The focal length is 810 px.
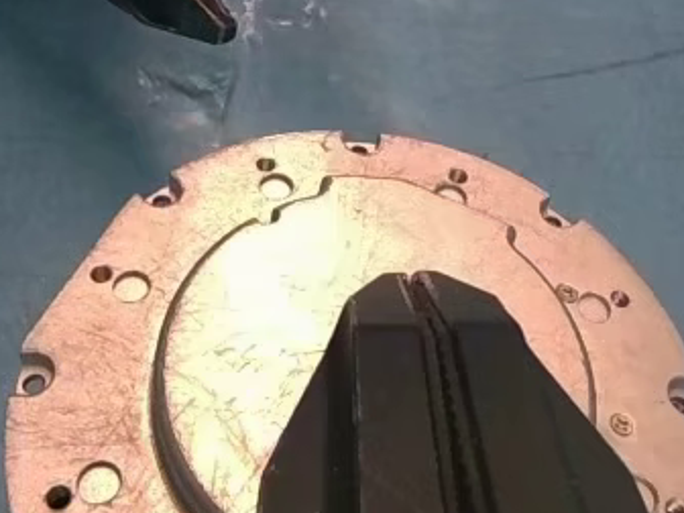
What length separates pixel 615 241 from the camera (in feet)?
0.57

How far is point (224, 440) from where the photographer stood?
0.319 feet

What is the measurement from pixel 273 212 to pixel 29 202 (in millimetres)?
66

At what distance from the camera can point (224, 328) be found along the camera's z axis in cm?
10.6

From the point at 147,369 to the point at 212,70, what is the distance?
0.10 m

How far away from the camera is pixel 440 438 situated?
0.07m

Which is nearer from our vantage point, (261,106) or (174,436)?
(174,436)

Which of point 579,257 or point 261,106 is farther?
point 261,106

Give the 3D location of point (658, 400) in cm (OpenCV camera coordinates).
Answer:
(4.1, 1.8, 10.6)

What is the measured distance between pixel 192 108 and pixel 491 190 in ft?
0.26

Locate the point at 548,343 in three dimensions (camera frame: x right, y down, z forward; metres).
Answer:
(0.027, 0.011, 0.109)

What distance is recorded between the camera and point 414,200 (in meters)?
0.12

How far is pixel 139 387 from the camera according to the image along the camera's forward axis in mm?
101

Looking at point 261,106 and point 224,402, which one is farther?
point 261,106

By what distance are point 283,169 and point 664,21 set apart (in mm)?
144

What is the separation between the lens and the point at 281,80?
0.19 metres

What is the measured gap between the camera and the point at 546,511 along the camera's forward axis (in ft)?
0.20

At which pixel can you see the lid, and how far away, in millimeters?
(267, 332), 106 millimeters
